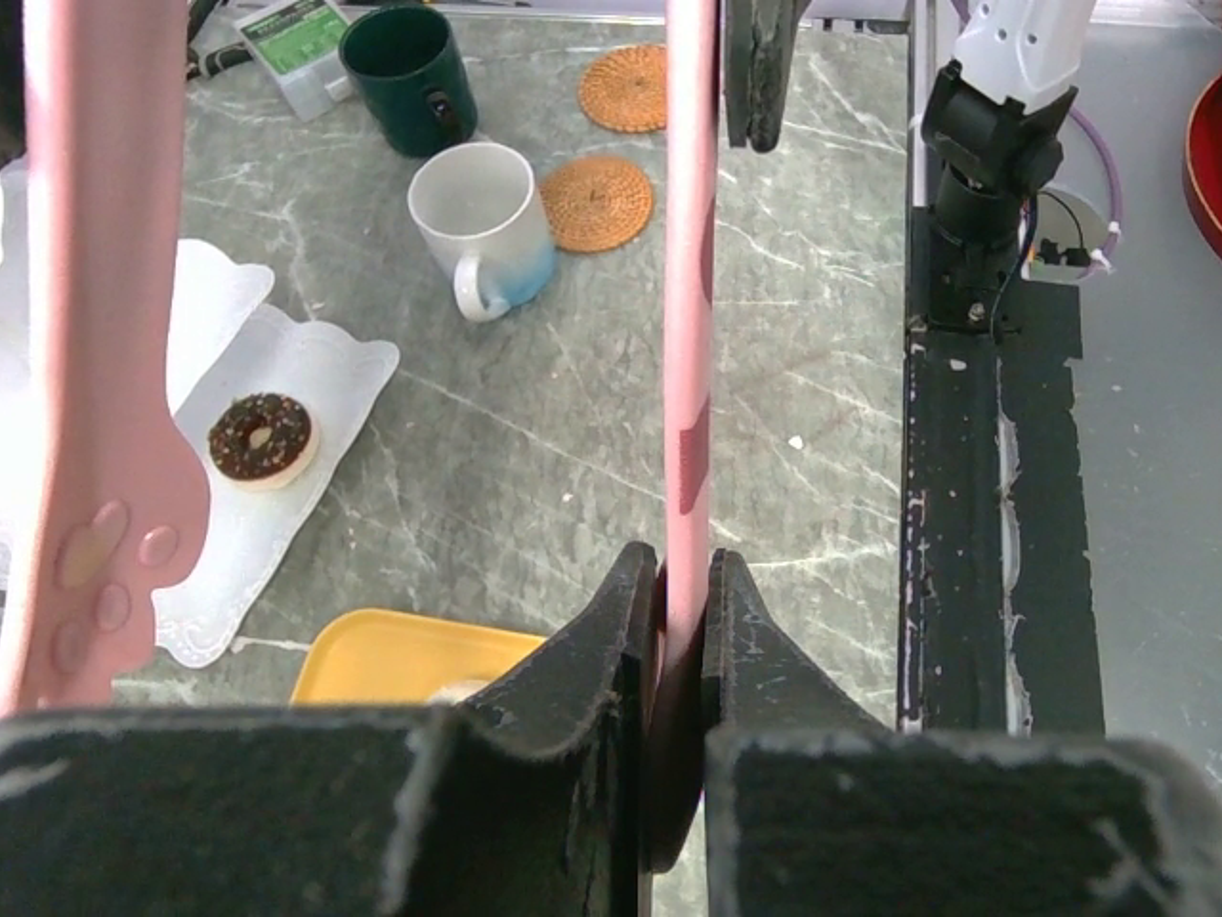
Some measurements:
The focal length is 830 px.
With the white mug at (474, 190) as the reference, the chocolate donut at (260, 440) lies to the left in the picture.
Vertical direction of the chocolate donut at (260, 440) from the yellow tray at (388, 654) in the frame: up
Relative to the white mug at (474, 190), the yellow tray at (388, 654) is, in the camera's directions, 29 mm left, 318 mm down and 82 mm back.
